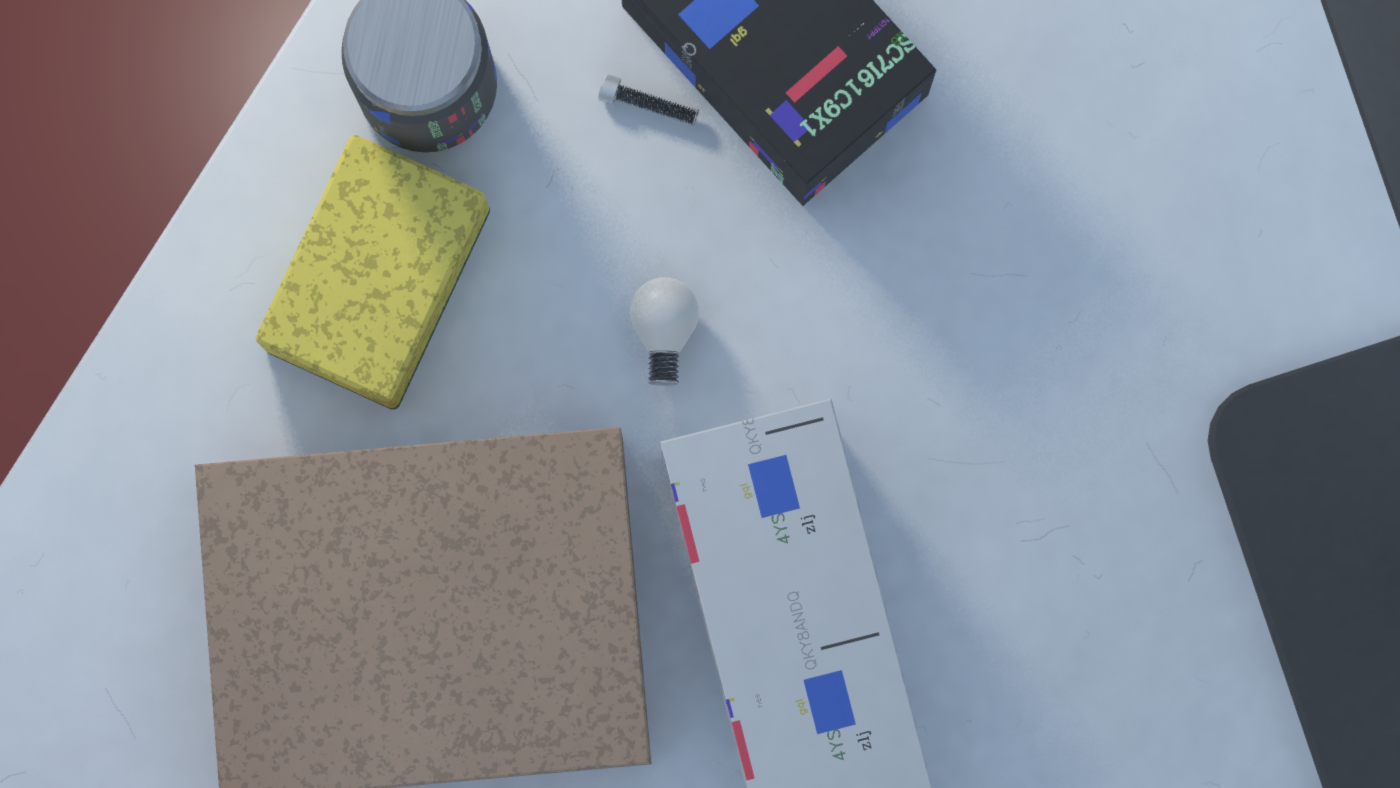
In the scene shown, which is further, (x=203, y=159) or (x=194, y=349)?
(x=203, y=159)

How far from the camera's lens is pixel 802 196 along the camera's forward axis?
1.619 m

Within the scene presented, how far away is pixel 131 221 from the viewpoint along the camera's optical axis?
242.5 cm

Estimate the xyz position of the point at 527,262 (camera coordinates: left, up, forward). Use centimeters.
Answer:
(7.6, 5.8, 164.0)

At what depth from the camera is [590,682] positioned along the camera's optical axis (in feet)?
5.148

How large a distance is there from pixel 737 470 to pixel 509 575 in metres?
0.108

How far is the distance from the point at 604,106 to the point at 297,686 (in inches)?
11.54

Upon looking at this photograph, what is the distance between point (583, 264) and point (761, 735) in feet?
0.767

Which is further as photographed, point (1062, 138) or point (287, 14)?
point (287, 14)

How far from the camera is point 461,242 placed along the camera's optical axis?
5.258 ft

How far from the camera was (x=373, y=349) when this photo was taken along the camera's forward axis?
1.597 m

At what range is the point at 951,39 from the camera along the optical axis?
1650 millimetres

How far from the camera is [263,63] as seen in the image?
7.993ft

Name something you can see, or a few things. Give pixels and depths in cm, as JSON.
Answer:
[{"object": "sponge", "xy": [373, 272], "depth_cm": 160.1}, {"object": "box", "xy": [423, 613], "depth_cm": 157.2}]

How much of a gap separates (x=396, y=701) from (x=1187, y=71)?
0.448 metres

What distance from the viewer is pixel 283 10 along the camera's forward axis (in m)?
2.440

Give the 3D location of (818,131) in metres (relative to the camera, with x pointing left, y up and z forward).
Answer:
(-0.051, 0.112, 1.584)
